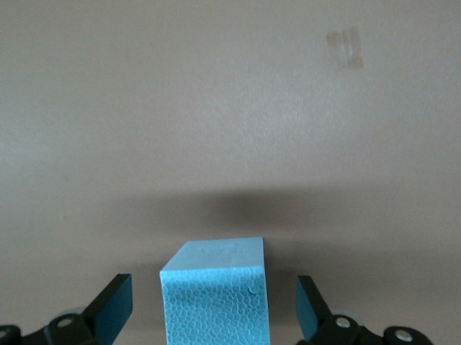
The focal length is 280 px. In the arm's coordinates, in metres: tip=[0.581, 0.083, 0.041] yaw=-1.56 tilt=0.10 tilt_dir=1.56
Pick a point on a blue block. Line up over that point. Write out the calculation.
Blue block: at (216, 299)
Spot straight below the gripper: (215, 280)
Gap right in the picture ≈ 0.003 m
Gap up in the picture ≈ -0.002 m
Picture right, in the arm's axes = (cos(yaw), sin(yaw)) = (cos(-1.56), sin(-1.56)) = (0.011, -1.000)
Picture up, in the arm's axes = (-sin(yaw), cos(yaw)) = (1.000, 0.011)
Move = gap right * picture right + gap up * picture up = 0.003 * (0.011, -1.000) + (-0.002) * (1.000, 0.011) = (-0.002, -0.003) m
New position = tip + move = (0.581, 0.083) + (-0.002, -0.003) = (0.579, 0.080) m
Length of the move = sqrt((-0.002)^2 + (-0.003)^2) = 0.004 m
Lined up before the move (within 0.02 m)? 0.004 < 0.02, so yes
